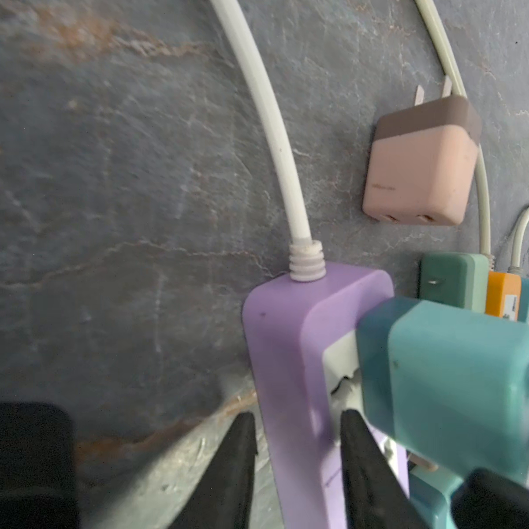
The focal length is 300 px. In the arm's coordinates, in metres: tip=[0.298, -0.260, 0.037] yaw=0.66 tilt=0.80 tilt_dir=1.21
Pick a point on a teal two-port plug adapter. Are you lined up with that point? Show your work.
Teal two-port plug adapter: pixel (455, 380)
Going straight down, the gripper lands at: (289, 432)
Offset right in the image ≈ 0.020 m
Offset up in the image ≈ 0.024 m
Image right, in the arm's axes = (cos(yaw), sin(yaw)) = (cos(0.66), sin(0.66)) = (0.790, 0.613)
Image up, in the arm's axes = (-sin(yaw), cos(yaw)) = (-0.613, 0.790)
Move = offset right × image right + offset up × image up = 0.020 × (0.790, 0.613) + 0.024 × (-0.613, 0.790) = (0.001, 0.031) m
Goal = tip + move = (0.298, -0.260) + (0.001, 0.031) = (0.299, -0.229) m
Length of the move = √(0.001² + 0.031²) = 0.031 m
Lined up (within 0.02 m)? 0.031 ≥ 0.02, so no
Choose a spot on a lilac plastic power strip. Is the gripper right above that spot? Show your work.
Lilac plastic power strip: pixel (276, 348)
Going straight down, the gripper lands at: (289, 432)
Offset right in the image ≈ -0.001 m
Offset up in the image ≈ 0.025 m
Image right, in the arm's axes = (cos(yaw), sin(yaw)) = (cos(0.66), sin(0.66)) = (0.790, 0.613)
Image up, in the arm's axes = (-sin(yaw), cos(yaw)) = (-0.613, 0.790)
Move = offset right × image right + offset up × image up = -0.001 × (0.790, 0.613) + 0.025 × (-0.613, 0.790) = (-0.016, 0.019) m
Goal = tip + move = (0.298, -0.260) + (-0.016, 0.019) = (0.282, -0.241) m
Length of the move = √((-0.016)² + 0.019²) = 0.025 m
Lined up (within 0.02 m)? 0.025 ≥ 0.02, so no
